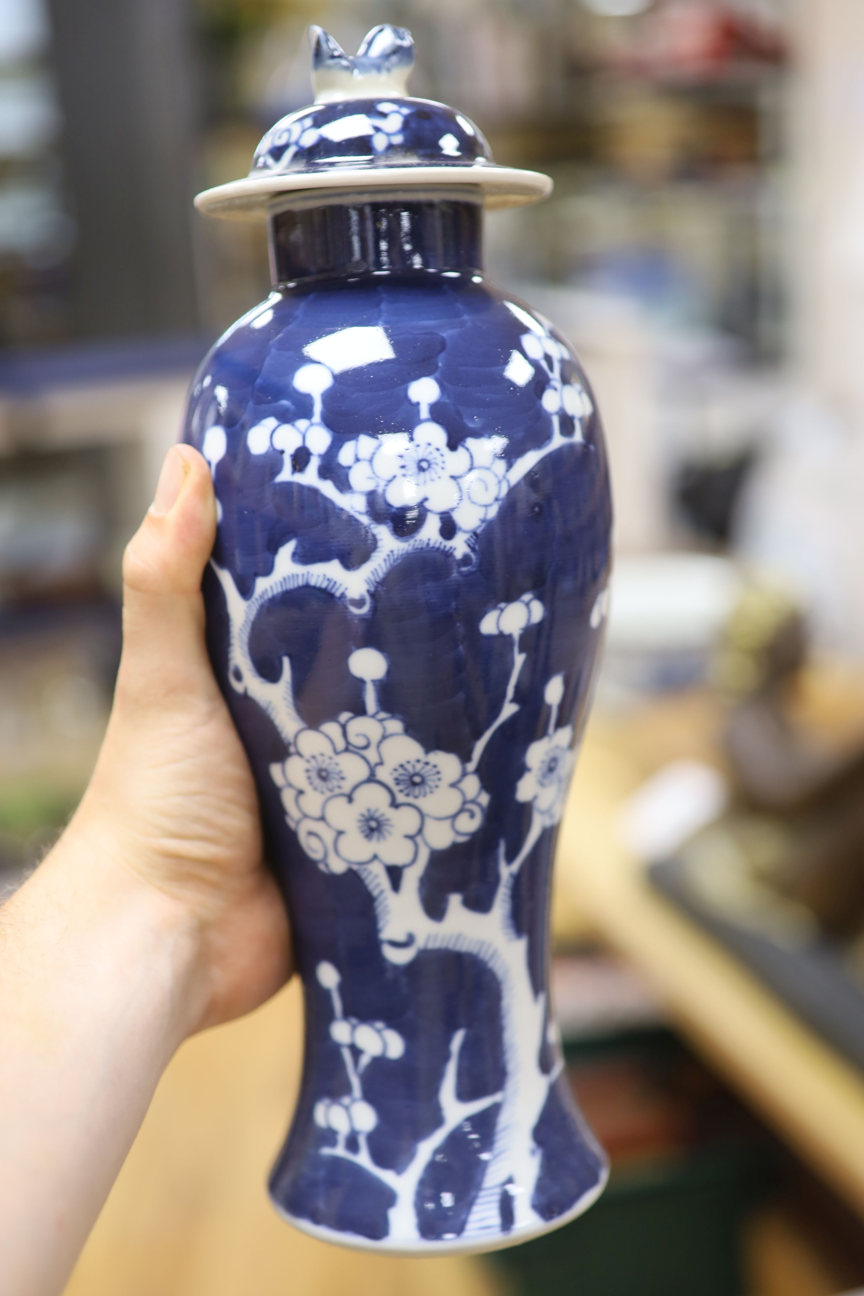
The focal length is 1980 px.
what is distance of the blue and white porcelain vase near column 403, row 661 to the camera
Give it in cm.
45.5 cm
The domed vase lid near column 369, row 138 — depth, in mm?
458 mm
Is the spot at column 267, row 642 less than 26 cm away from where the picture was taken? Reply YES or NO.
NO
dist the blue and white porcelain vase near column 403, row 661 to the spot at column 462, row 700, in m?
0.017 m
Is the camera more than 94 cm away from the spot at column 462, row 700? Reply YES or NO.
NO
